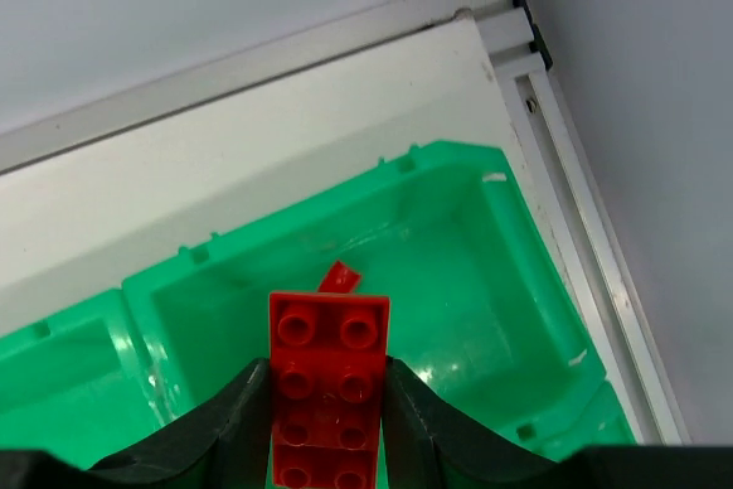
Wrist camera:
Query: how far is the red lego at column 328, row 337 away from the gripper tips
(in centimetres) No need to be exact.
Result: 2
